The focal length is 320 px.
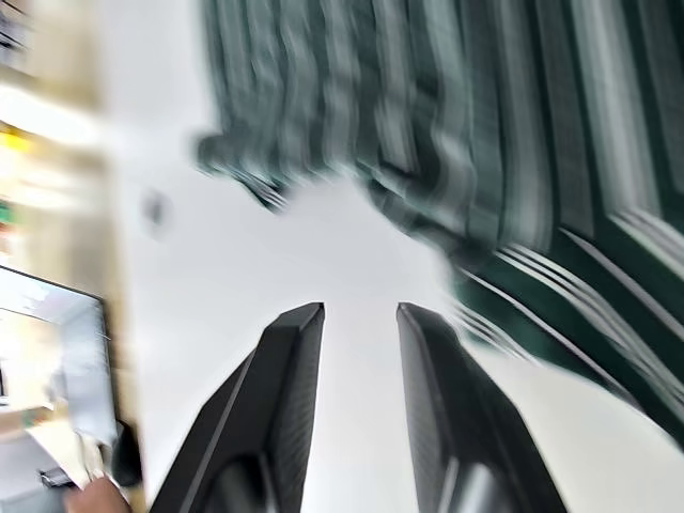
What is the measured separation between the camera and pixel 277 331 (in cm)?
7.2

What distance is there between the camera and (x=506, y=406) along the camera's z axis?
2.39 inches

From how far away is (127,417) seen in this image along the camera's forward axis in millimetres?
485

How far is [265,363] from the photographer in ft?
0.213

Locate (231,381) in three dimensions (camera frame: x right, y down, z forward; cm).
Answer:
(-2.3, 2.0, 6.3)

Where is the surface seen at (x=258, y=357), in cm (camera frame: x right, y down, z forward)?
(-1.9, 1.6, 6.6)

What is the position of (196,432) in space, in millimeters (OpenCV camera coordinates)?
(-28, 28, 59)

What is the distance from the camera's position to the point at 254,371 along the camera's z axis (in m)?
0.064

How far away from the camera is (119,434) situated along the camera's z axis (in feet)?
1.611

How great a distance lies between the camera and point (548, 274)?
0.445ft

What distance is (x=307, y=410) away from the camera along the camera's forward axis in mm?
75

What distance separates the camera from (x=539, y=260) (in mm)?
138
